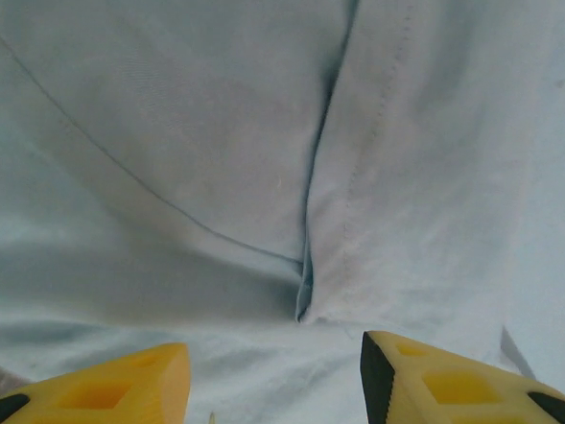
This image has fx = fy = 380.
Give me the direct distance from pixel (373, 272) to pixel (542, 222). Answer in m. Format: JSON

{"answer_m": 0.078}

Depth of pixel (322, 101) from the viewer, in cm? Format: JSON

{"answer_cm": 10.9}

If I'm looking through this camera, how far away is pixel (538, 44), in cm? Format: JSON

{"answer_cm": 12.1}

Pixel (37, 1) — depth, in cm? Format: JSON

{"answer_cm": 8.0}

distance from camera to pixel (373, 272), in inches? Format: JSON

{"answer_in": 5.7}

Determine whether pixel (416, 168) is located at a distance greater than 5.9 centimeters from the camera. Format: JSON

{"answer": true}

